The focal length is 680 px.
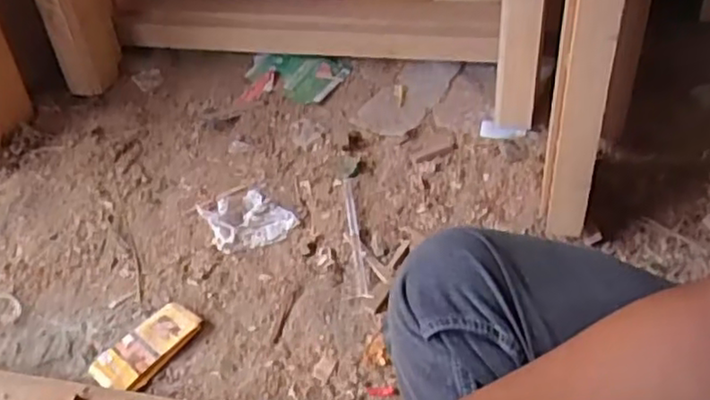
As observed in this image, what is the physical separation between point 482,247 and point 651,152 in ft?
1.794

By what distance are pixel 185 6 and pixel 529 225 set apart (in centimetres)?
66.4

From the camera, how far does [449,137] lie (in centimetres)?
99.3

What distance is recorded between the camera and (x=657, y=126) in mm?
982

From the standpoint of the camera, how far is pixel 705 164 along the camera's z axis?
0.918 m

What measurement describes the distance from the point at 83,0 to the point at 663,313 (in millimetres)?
902

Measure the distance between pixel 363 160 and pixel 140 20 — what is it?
1.501 ft

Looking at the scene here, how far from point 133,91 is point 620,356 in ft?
3.011

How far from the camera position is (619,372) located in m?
0.405

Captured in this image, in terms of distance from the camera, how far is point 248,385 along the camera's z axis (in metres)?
0.748

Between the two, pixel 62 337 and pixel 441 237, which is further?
pixel 62 337

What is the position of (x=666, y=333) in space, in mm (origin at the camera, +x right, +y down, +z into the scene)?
(189, 81, 414)

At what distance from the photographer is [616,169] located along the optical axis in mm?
929

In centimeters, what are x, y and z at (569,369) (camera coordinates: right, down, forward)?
(13.0, 10.2, 41.3)

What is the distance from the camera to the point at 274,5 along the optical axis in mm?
1132

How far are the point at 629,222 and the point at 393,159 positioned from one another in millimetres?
324

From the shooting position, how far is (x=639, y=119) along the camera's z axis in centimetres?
99.1

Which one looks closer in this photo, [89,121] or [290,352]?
[290,352]

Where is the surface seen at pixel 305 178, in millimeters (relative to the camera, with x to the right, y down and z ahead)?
(-70, -31, 959)

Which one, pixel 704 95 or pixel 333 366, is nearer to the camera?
pixel 333 366

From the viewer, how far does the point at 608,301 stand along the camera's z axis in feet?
1.575

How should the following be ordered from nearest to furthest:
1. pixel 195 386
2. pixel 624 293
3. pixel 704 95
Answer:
1. pixel 624 293
2. pixel 195 386
3. pixel 704 95

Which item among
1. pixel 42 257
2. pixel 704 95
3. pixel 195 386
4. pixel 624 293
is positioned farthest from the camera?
pixel 704 95
